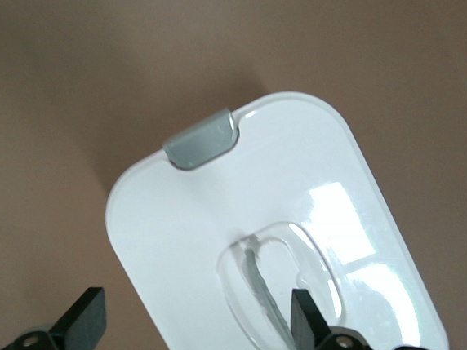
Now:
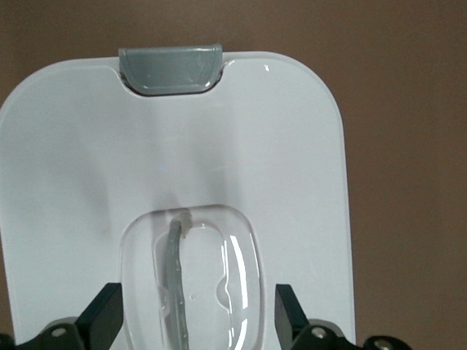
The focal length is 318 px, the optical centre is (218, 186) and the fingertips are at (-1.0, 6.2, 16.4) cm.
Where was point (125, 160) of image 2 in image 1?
[197, 218]
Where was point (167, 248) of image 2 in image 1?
[249, 269]
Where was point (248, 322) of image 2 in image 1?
[330, 296]
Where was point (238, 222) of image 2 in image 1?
[293, 229]
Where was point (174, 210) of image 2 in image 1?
[244, 239]
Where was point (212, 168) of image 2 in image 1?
[258, 200]
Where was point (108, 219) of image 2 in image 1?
[202, 262]
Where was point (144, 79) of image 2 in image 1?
[188, 158]
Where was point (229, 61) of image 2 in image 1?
[240, 117]
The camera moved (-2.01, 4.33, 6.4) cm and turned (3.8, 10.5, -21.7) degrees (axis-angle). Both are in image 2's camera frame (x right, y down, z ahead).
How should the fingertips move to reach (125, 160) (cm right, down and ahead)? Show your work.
In image 1: (197, 218)
Lens distortion: small
With the camera's turn undone = (197, 218) rotated by (-3.8, -10.5, 21.7) degrees = (123, 219)
Parallax in y = 219 - 160 = 59 px
Pixels from centre = 219 - 186 = 33 px
Depth = (focal length * move down - pixels from centre * move ahead) / parallax = (318 * 4.33 - 33 * 6.4) / 59 = (1376.94 - 211.2) / 59 = 1165.74 / 59 = 19.8 cm
Right of the camera = (x - centre x) * depth / focal length = (125 - 218) * 19.8 / 318 = -5.8 cm
Down from the camera = (y - centre y) * depth / focal length = (160 - 186) * 19.8 / 318 = -1.6 cm
From the fingertips = (right, down, depth) - fingertips = (-5.8, -1.6, 19.8) - (-1.0, 6.2, 16.4) = (-4.8, -7.8, 3.4) cm
Between the fingers? no
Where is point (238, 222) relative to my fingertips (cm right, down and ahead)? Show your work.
In image 1: (293, 229)
Lens distortion: small
With the camera's turn undone = (293, 229) rotated by (-3.8, -10.5, 21.7) degrees = (211, 263)
Parallax in y = 263 - 222 = 41 px
Pixels from centre = 263 - 186 = 77 px
Depth = (focal length * move down - pixels from centre * move ahead) / parallax = (318 * 4.33 - 77 * 6.4) / 41 = (1376.94 - 492.8) / 41 = 884.14 / 41 = 21.6 cm
Right of the camera = (x - centre x) * depth / focal length = (238 - 218) * 21.6 / 318 = 1.4 cm
Down from the camera = (y - centre y) * depth / focal length = (222 - 186) * 21.6 / 318 = 2.4 cm
From the fingertips = (right, down, depth) - fingertips = (1.4, 2.4, 21.6) - (-1.0, 6.2, 16.4) = (2.4, -3.8, 5.2) cm
Between the fingers? no
